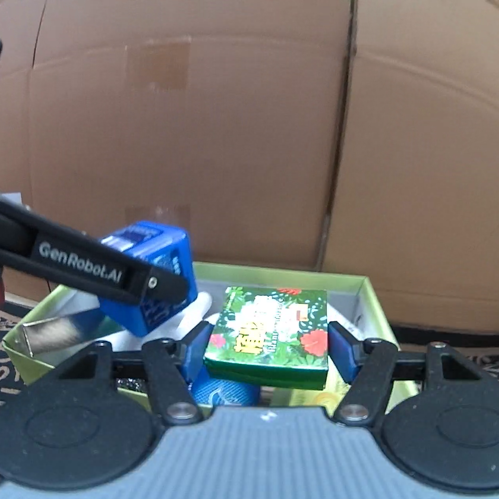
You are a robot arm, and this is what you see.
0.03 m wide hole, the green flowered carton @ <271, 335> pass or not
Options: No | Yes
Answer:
No
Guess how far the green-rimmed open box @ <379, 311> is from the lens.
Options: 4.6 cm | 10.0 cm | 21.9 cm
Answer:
21.9 cm
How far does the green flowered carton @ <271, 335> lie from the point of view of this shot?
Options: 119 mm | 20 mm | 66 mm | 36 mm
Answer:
119 mm
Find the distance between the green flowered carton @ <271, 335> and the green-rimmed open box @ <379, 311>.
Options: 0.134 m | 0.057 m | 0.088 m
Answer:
0.134 m
